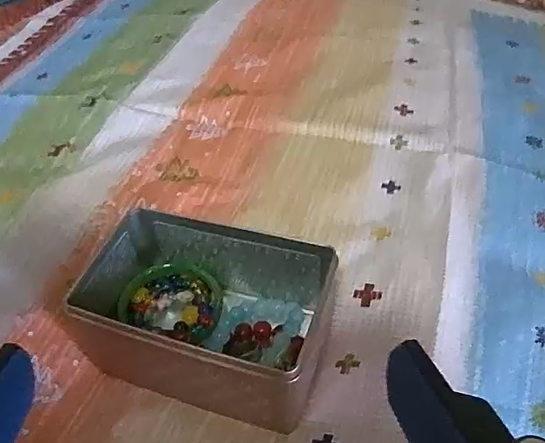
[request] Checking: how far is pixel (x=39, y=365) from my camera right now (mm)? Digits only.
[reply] 301
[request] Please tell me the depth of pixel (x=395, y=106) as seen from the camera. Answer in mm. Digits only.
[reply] 497
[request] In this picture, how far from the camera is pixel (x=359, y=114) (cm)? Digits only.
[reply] 48.9
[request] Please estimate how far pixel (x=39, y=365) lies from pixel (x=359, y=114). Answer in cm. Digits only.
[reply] 37.1
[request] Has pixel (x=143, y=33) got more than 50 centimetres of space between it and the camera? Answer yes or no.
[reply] yes
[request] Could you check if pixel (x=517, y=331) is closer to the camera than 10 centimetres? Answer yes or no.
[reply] no
